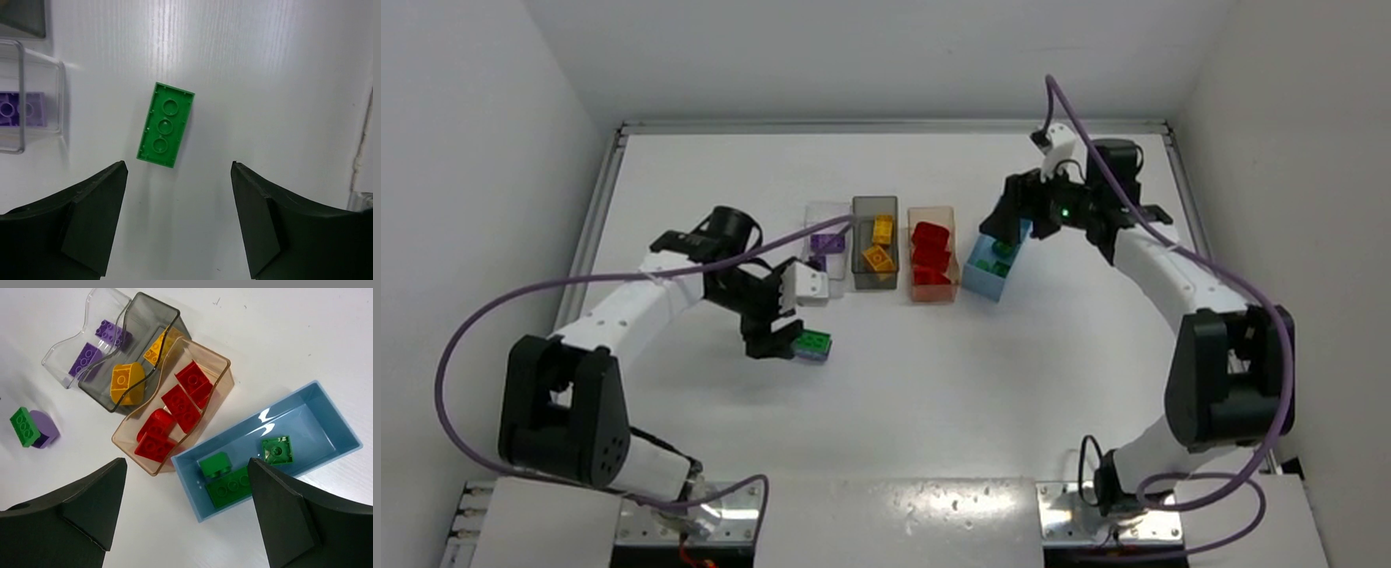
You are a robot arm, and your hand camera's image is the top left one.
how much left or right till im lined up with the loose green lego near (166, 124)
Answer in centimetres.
1.1 centimetres to the left, approximately.
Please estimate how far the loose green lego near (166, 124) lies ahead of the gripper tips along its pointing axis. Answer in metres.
The loose green lego near (166, 124): 0.048 metres.
